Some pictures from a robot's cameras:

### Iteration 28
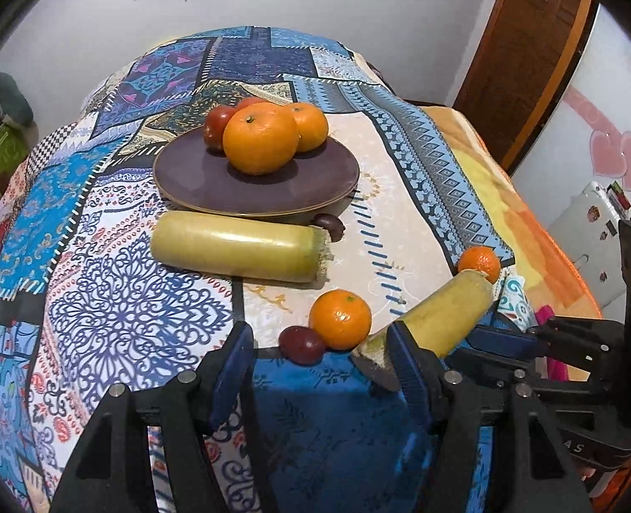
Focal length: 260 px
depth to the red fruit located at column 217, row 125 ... 0.216 m
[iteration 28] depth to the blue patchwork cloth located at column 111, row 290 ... 0.135 m

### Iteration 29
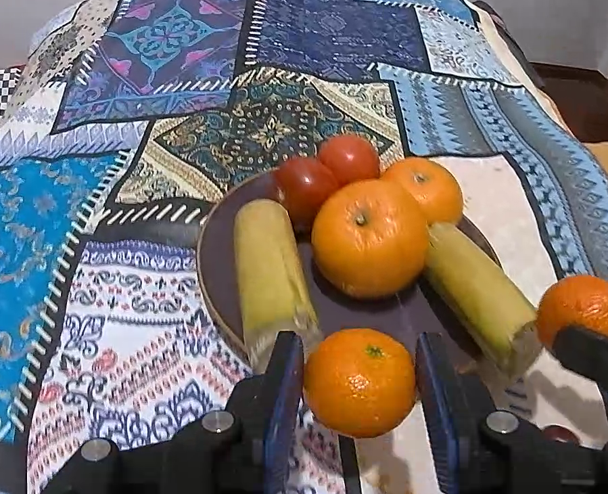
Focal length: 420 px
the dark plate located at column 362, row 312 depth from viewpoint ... 0.238 m
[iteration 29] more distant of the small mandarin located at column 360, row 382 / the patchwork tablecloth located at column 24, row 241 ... the patchwork tablecloth
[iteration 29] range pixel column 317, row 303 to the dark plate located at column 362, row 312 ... 0.026 m
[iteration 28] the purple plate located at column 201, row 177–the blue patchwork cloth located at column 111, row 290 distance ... 0.124 m
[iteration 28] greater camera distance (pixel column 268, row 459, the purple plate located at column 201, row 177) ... the purple plate located at column 201, row 177
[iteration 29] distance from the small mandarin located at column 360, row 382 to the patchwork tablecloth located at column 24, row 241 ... 0.275 m
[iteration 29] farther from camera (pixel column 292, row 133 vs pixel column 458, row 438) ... pixel column 292, row 133
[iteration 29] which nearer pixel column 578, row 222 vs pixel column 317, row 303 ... pixel column 317, row 303
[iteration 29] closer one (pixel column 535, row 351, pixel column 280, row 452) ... pixel column 280, row 452
